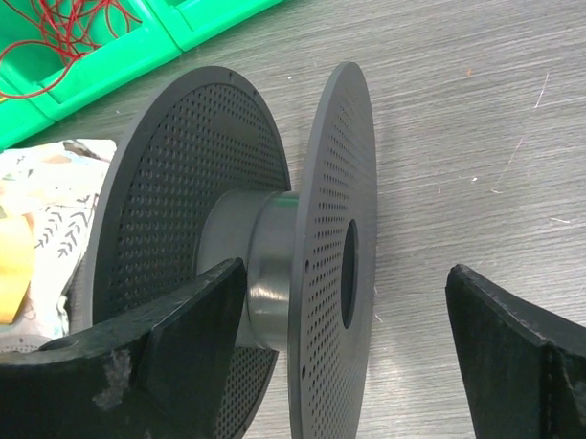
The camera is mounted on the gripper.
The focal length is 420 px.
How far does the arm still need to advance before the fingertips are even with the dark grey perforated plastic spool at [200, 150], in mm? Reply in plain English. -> For the fingertips to be even with the dark grey perforated plastic spool at [200, 150], the arm must advance 57 millimetres.
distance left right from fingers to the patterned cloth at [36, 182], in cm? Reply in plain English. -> The lateral offset of the patterned cloth at [36, 182] from the gripper fingertips is 25.9 centimetres to the left.
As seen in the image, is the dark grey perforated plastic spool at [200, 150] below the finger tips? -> No.
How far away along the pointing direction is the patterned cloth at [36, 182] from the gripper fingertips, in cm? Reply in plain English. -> Only counting the approach direction, the patterned cloth at [36, 182] is forward of the fingertip plane by 16.3 centimetres.
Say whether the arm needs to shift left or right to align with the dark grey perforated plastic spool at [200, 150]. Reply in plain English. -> Compared with the jaws, the dark grey perforated plastic spool at [200, 150] is off to the left.
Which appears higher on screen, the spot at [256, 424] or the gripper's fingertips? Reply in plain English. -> In the photo, the gripper's fingertips appear higher than the spot at [256, 424].
